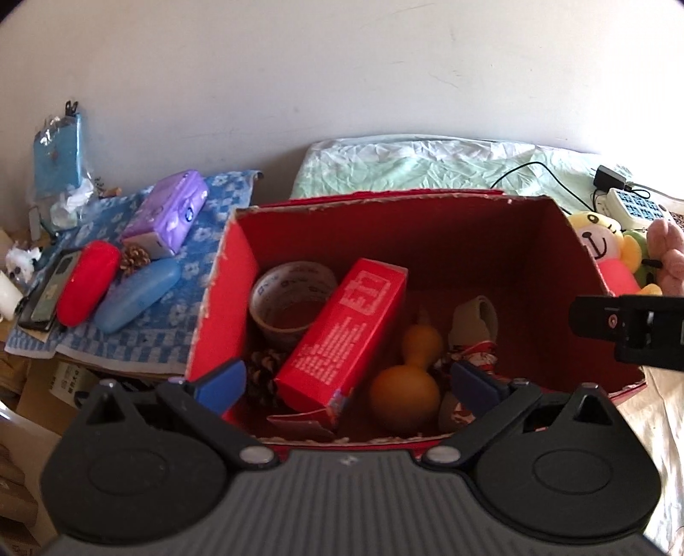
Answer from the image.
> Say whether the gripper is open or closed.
The gripper is open.
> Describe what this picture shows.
A black gripper is in front of an open red box holding a roll of tape, a smaller red box, a gourd and other items, with cloth-covered surfaces, assorted objects and soft toys around it.
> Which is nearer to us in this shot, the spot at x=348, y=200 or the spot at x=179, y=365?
spot at x=348, y=200
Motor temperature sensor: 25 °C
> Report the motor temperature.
The motor temperature is 25 °C.
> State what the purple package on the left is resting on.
The purple package is resting on a blue and white patterned cloth.
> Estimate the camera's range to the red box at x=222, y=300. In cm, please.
22.8
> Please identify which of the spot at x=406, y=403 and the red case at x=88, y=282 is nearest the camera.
spot at x=406, y=403
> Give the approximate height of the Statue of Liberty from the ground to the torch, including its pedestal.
About 93 metres
